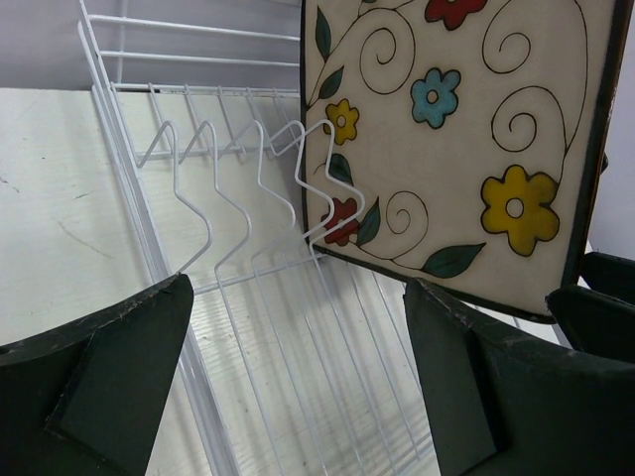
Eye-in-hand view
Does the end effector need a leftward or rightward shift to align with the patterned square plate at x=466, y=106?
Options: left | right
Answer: right
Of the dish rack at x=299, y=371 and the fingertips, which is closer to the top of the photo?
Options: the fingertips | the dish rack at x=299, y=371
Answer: the fingertips
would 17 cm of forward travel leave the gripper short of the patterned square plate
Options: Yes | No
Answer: No
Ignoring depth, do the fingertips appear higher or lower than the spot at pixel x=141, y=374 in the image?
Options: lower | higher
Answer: higher
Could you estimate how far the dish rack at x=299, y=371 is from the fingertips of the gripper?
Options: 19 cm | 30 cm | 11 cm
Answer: 19 cm
